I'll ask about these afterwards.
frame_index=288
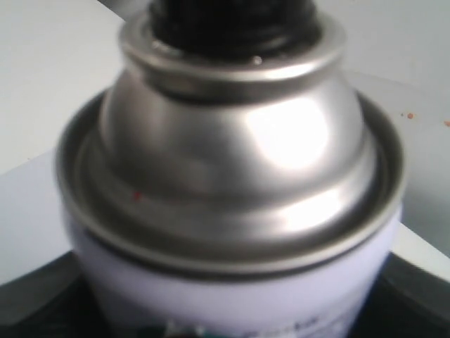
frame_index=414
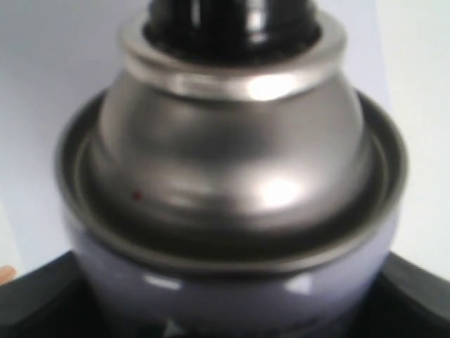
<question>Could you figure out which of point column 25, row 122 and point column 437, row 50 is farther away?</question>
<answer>That's point column 437, row 50.</answer>
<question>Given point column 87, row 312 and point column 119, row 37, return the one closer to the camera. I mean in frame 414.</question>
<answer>Pretty sure it's point column 87, row 312.</answer>
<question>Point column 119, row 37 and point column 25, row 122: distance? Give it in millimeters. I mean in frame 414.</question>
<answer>Close to 60 mm.</answer>
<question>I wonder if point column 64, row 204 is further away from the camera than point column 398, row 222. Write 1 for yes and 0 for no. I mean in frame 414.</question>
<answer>0</answer>
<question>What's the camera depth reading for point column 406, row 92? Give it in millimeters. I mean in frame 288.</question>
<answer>I'd say 409 mm.</answer>
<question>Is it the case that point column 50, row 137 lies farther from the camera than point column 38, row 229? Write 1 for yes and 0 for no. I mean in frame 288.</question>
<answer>1</answer>
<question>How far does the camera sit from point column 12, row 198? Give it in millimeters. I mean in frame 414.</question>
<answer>The depth is 170 mm.</answer>
